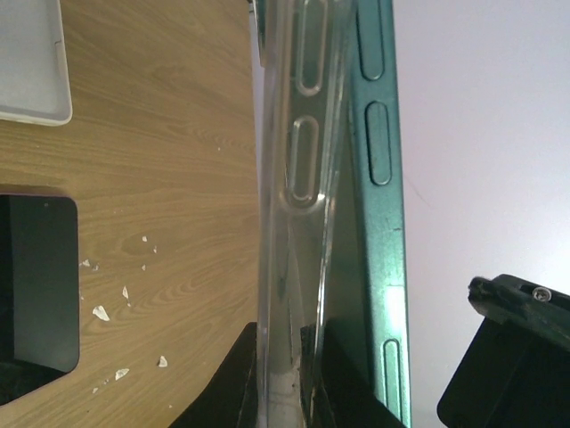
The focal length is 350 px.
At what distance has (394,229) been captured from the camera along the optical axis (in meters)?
0.065

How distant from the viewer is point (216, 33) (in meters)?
0.559

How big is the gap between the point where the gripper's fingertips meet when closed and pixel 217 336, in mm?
482

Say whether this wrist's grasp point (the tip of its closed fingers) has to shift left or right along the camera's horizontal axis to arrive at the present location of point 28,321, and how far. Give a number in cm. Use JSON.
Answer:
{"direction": "left", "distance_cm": 18.9}

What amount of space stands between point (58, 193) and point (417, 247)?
0.608 meters

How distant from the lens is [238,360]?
0.071 metres

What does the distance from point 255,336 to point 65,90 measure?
29.9 cm

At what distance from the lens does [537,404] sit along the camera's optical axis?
5.37 inches

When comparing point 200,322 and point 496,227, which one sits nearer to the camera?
point 200,322

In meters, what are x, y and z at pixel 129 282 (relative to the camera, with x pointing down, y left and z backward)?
(0.067, 0.161, -0.364)

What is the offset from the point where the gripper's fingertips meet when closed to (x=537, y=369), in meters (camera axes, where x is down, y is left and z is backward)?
(0.026, -0.100, -0.043)

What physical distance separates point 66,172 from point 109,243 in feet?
0.260

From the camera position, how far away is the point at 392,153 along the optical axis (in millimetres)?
63

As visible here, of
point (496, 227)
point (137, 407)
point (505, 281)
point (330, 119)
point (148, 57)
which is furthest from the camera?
point (496, 227)

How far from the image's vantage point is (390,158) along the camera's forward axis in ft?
0.207

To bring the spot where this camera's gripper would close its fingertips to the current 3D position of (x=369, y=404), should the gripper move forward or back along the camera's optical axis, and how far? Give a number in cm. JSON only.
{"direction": "back", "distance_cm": 4.0}

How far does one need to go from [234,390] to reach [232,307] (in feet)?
1.808

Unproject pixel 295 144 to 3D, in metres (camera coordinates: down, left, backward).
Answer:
(-0.013, -0.002, -0.063)

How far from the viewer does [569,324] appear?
12.4cm

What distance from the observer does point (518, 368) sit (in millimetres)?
139

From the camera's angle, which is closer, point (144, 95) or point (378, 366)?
point (378, 366)

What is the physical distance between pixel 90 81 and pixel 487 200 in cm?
65.3

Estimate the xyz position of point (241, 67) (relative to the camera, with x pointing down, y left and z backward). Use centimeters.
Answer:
(-28.2, 7.9, -65.3)

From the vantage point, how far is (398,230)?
65 millimetres

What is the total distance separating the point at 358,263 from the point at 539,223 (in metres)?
0.711

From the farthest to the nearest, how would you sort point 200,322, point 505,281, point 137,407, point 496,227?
point 496,227
point 200,322
point 137,407
point 505,281

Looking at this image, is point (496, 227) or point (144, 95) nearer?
point (144, 95)
